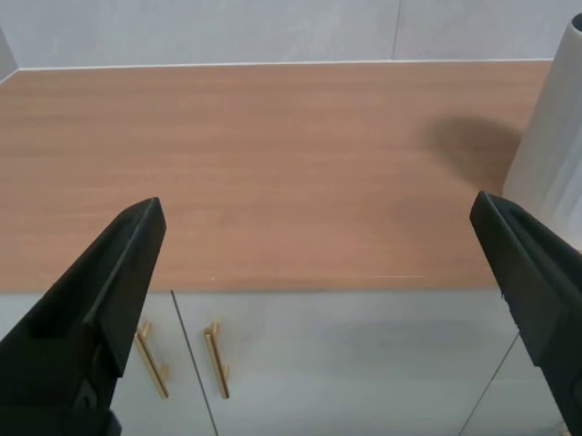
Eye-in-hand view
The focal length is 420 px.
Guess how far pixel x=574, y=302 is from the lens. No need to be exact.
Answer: Approximately 8 centimetres.
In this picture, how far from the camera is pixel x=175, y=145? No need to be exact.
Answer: Pixel x=175, y=145 sits about 60 centimetres away.
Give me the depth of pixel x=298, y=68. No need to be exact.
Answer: 85 centimetres.
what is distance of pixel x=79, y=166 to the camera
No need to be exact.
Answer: Estimated at 56 centimetres.
